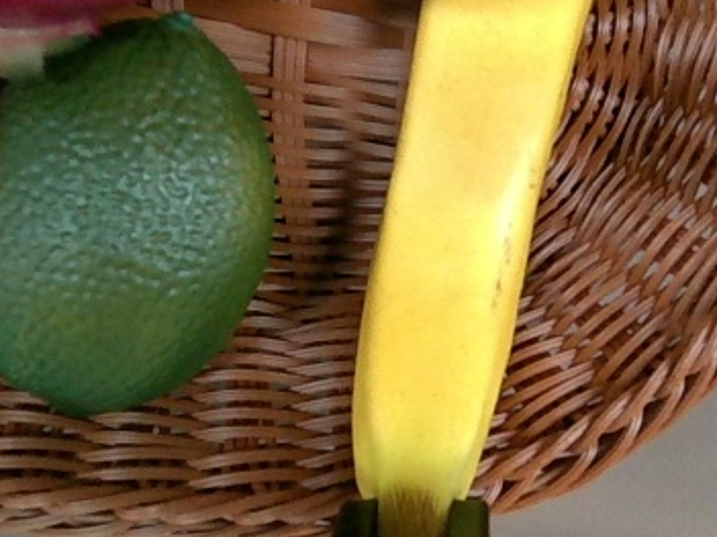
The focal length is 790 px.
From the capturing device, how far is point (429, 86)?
15.1 cm

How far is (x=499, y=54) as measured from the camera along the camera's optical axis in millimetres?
148

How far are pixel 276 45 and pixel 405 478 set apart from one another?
4.35 inches

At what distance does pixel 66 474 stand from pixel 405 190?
0.109 meters

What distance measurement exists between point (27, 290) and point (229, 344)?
0.216ft

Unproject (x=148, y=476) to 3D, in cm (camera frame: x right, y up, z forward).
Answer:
(-5.0, -5.0, 19.8)

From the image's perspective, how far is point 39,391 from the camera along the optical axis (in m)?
0.180

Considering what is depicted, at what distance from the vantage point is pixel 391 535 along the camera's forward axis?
0.156 m

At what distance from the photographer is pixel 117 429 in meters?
0.205

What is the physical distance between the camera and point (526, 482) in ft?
0.606

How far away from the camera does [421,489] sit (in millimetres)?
156

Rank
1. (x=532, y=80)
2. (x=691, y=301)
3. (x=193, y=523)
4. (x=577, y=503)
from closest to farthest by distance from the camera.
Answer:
(x=532, y=80) < (x=691, y=301) < (x=193, y=523) < (x=577, y=503)

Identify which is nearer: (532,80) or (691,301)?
(532,80)

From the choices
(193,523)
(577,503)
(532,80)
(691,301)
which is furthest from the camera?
(577,503)

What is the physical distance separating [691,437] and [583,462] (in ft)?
0.327

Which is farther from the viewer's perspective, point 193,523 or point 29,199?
point 193,523

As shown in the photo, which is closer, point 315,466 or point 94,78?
point 94,78

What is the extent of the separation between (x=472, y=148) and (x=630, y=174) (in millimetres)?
69

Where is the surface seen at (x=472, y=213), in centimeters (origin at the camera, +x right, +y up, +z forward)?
(2.2, 1.1, 15.3)

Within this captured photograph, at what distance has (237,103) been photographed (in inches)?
6.71

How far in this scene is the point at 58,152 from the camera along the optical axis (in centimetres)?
15.8

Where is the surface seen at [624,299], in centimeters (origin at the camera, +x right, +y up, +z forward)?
(6.5, -0.8, 18.8)

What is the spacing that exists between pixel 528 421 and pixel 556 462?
0.012m
